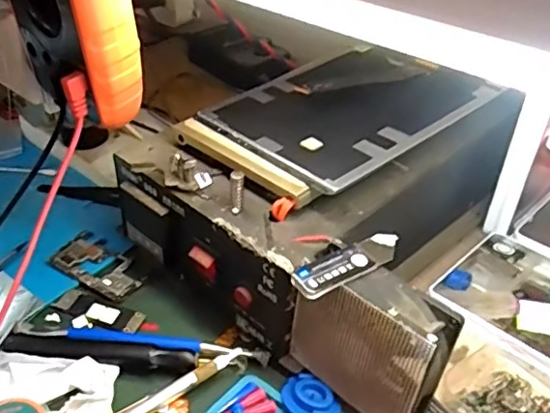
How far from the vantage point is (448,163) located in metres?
0.414

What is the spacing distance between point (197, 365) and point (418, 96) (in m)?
0.240

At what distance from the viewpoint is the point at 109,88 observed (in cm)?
31.8

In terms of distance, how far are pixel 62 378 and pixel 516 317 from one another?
0.299m

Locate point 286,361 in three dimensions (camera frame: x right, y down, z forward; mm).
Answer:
(7, 96, 367)

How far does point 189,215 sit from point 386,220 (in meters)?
0.121

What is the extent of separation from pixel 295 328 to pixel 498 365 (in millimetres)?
130

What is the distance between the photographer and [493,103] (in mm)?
440

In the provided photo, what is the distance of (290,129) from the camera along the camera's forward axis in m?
0.401

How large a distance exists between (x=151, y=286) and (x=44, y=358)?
0.312ft

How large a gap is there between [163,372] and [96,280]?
10.0cm

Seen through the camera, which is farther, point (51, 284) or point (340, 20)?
point (51, 284)

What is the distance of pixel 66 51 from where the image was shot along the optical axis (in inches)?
12.74

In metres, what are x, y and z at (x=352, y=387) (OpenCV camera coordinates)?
(0.043, 0.102, 0.339)

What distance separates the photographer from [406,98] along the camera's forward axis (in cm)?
43.1

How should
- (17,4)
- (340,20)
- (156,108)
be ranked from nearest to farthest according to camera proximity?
(340,20), (17,4), (156,108)

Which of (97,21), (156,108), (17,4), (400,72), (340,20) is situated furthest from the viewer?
(156,108)

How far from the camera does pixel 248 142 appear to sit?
14.92 inches

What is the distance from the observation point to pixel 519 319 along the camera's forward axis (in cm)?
41.6

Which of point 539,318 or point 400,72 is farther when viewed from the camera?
point 400,72

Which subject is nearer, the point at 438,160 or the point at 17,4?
the point at 17,4

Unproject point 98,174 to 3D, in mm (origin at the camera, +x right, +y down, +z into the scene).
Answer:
(-155, -28, 503)

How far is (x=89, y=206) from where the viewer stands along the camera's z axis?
491 millimetres
